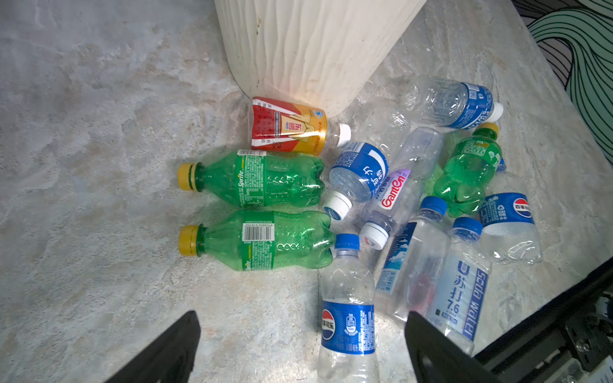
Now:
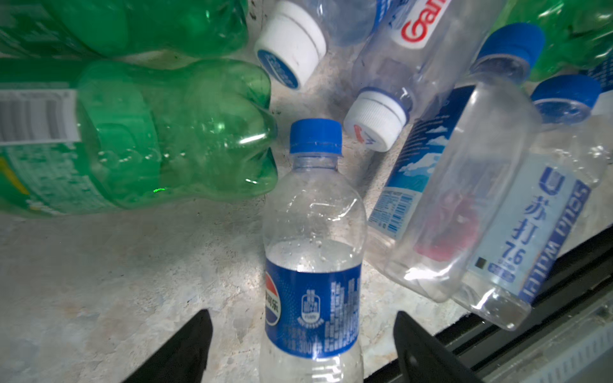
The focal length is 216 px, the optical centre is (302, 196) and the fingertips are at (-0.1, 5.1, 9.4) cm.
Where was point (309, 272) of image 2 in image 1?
[349, 304]
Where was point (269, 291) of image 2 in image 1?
[327, 319]
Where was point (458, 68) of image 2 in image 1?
[407, 215]
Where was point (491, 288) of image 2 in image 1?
[446, 327]
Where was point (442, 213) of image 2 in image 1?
[410, 281]
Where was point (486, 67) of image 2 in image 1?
[423, 213]
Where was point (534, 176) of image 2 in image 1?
[454, 265]
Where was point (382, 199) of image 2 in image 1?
[382, 275]
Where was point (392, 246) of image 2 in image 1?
[388, 299]
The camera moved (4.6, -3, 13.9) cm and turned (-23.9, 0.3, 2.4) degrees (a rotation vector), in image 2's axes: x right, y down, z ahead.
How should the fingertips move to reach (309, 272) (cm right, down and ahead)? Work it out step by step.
Same point in image 1: (349, 304)
Lens distortion: small, but non-square pixels can throw off triangulation
Estimated depth ≈ 10.2 cm
Right of the camera ≈ 0.3 cm
Down from the camera ≈ 3.4 cm
Offset = (right, down, depth) − fingertips = (0.3, 3.4, 10.2) − (-0.1, 5.1, 9.4) = (0.4, -1.7, 0.8) cm
Between the fingers? maybe
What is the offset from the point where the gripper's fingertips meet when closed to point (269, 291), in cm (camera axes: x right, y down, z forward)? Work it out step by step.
Same point in image 1: (327, 319)
Lens distortion: small, but non-square pixels can throw off triangulation
Estimated depth ≈ 11.6 cm
Right of the camera ≈ -1.7 cm
Down from the camera ≈ 4.8 cm
Offset = (right, down, depth) − fingertips = (-1.7, 4.8, 11.6) − (-0.1, 5.1, 9.4) = (-1.6, -0.3, 2.2) cm
Between the fingers? no
